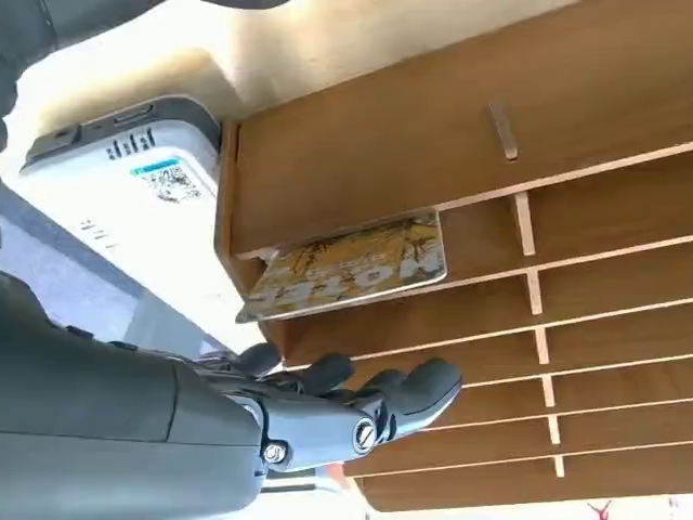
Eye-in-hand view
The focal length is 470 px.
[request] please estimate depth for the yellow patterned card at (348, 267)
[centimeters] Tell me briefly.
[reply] Estimated at 13.8 centimetres.
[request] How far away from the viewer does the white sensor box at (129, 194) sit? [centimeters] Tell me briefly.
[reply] Depth: 19.2 centimetres.
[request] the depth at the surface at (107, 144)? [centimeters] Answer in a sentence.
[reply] It's roughly 17.4 centimetres from the lens.
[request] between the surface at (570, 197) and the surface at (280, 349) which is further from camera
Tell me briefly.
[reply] Looks like the surface at (280, 349).
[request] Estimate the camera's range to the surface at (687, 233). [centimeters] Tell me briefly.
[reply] Around 14.6 centimetres.
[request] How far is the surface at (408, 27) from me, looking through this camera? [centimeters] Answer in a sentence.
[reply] I'd estimate 17.2 centimetres.
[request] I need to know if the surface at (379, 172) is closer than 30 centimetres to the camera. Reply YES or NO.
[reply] YES
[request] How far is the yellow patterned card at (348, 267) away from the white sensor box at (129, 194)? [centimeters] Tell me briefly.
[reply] Best guess: 11.1 centimetres.
